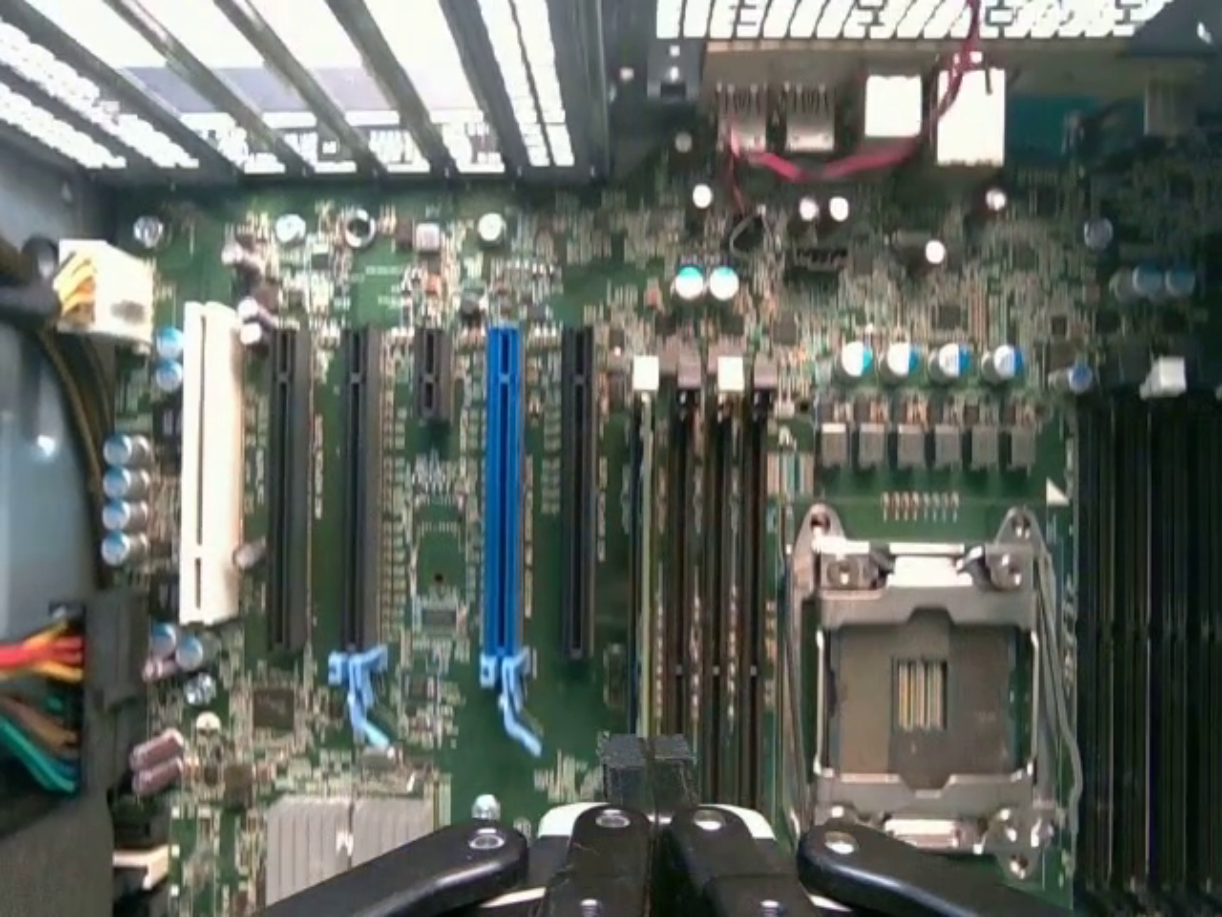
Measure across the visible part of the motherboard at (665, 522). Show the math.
True size ≈ 27.3 cm
Edge pixels: (113, 531), (1075, 516)
Size in pixels = √((1075 - 113)² + (531 - 516)²) = 962 px
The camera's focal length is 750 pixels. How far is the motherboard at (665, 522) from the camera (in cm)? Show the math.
Distance = focal length · true size / size in pixels = 750 · 27.3 / 962 = 21.3 cm
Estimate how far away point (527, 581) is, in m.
0.214
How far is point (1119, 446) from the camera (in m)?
0.207
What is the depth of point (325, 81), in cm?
16.3
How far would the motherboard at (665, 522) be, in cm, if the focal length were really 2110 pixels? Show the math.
Distance = focal length · true size / size in pixels = 2110 · 27.3 / 962 = 59.9 cm
